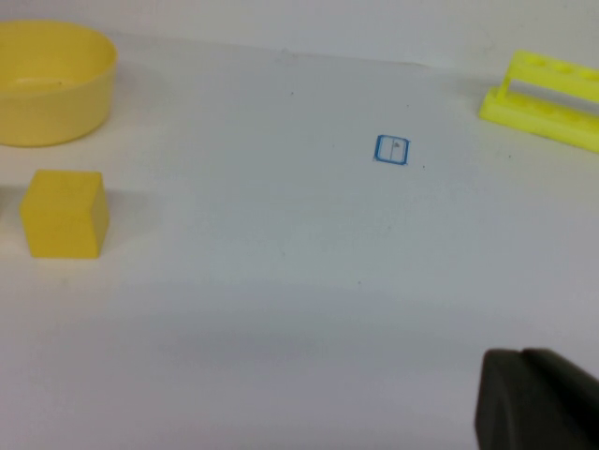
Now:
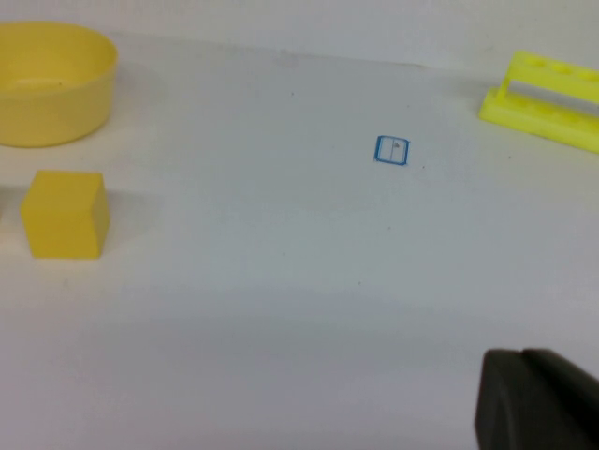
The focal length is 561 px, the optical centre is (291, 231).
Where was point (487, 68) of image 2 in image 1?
[487, 68]
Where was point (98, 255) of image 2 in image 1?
[97, 255]
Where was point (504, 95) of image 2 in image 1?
[505, 94]
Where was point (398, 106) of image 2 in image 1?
[398, 105]
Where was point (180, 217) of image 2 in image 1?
[179, 217]
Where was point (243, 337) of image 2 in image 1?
[242, 336]
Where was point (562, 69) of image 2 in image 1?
[563, 69]
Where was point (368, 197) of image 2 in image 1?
[368, 196]
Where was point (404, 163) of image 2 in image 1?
[404, 163]
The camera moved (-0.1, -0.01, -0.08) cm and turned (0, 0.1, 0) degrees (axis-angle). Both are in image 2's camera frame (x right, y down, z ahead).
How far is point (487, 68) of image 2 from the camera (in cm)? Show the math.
In image 1: (487, 68)
Lens distortion: small
Without the rotation = (487, 68) rotated by (0, -0.1, 0) degrees = (486, 68)
Parallax in x = 486 - 487 = -1 px, too small to triangulate
Estimated depth ≈ 57.1 cm
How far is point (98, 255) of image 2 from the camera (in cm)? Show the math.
In image 1: (97, 255)
Lens distortion: small
Without the rotation = (97, 255) rotated by (0, -0.1, 0) degrees = (96, 255)
Parallax in x = 96 - 98 = -2 px, too small to triangulate
Estimated depth ≈ 33.1 cm
